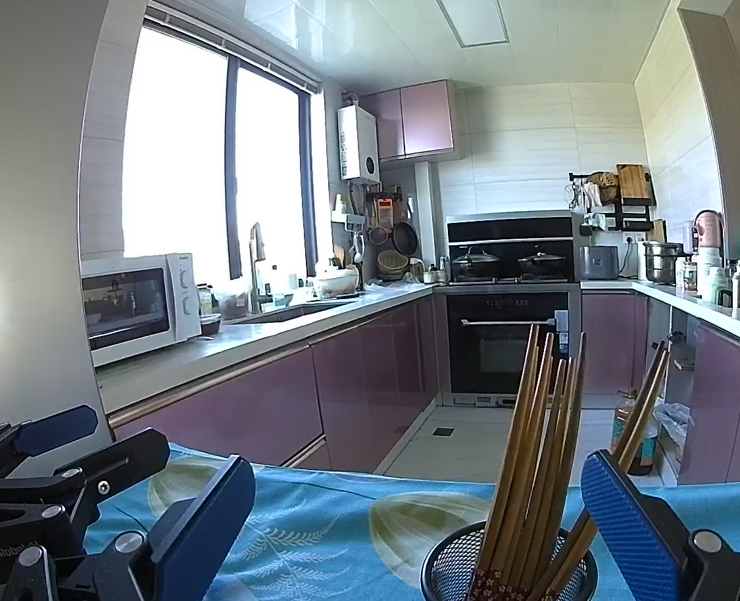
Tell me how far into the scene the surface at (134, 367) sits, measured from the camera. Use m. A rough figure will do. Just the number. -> 0.8
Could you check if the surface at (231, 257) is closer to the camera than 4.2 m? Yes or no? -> Yes.
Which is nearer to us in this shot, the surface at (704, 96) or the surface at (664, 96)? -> surface at (704, 96)
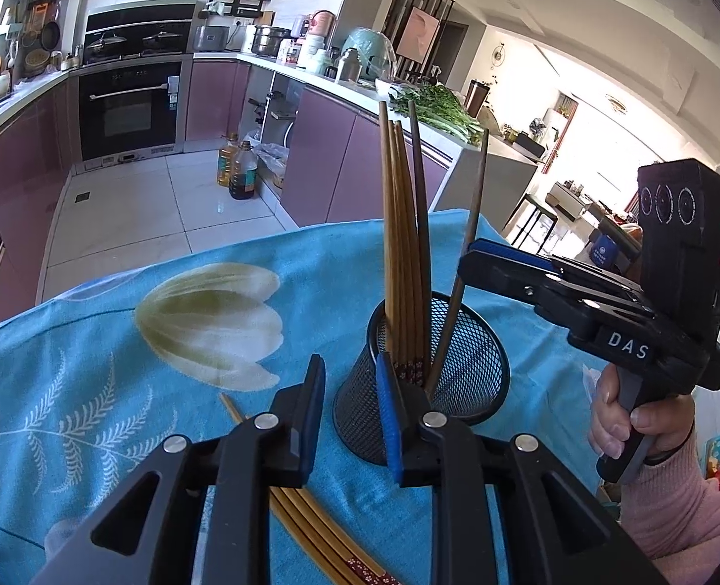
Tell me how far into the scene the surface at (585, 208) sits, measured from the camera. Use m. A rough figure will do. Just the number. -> 3.5
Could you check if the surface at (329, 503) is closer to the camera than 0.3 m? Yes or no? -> Yes.
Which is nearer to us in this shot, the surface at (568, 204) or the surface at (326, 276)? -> surface at (326, 276)
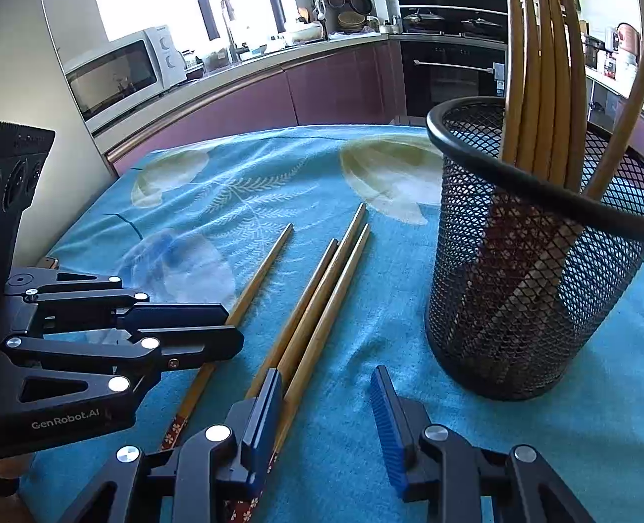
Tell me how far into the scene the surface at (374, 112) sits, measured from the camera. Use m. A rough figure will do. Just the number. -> 1.9
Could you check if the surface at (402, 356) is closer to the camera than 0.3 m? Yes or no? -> Yes.
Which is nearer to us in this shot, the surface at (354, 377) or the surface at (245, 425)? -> surface at (245, 425)
